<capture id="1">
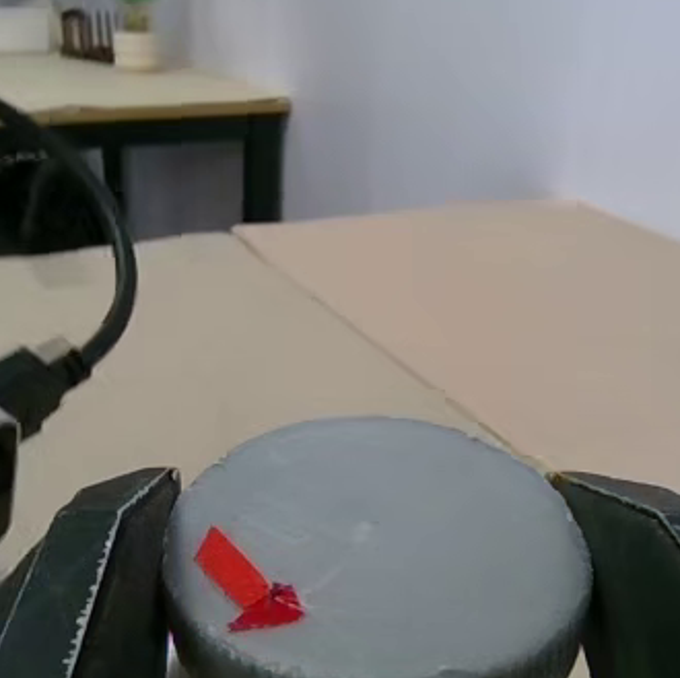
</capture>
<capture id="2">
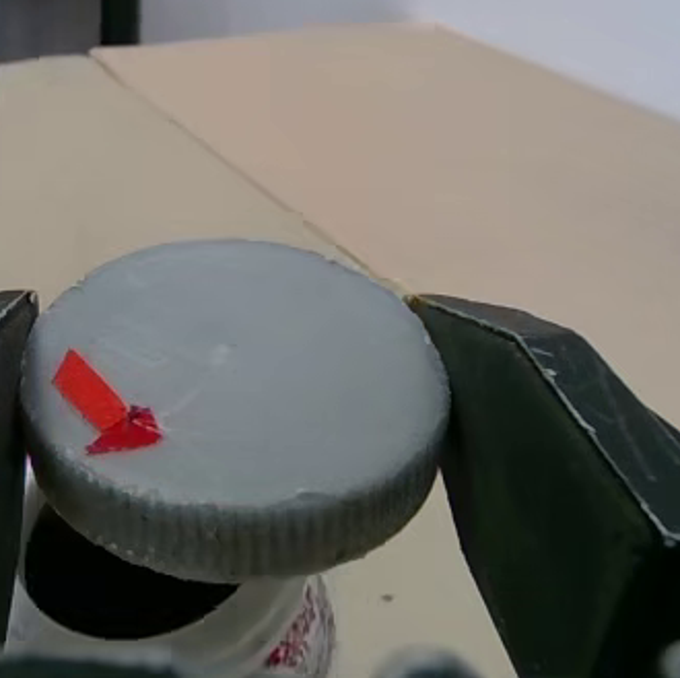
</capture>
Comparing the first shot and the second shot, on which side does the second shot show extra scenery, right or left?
right
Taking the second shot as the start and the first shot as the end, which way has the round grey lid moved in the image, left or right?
right
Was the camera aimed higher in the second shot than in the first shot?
no
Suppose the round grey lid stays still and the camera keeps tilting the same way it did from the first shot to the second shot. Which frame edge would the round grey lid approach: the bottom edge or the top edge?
the top edge
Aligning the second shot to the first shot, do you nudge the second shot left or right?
right
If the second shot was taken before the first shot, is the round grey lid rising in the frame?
no
